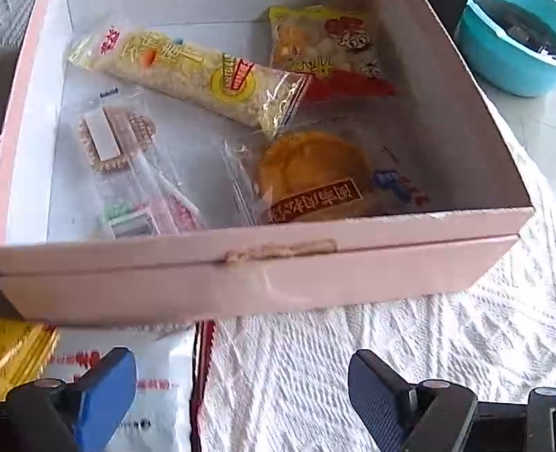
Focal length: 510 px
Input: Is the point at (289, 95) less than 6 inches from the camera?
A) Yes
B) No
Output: B) No
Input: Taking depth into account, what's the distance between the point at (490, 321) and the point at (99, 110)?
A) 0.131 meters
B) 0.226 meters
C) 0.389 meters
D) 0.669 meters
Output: B) 0.226 meters
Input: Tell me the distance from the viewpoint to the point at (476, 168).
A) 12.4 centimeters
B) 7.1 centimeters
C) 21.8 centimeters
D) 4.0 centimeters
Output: C) 21.8 centimeters
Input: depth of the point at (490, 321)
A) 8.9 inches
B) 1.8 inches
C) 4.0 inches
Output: A) 8.9 inches
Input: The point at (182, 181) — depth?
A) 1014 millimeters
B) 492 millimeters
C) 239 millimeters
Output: C) 239 millimeters
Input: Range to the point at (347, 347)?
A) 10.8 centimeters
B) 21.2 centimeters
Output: B) 21.2 centimeters
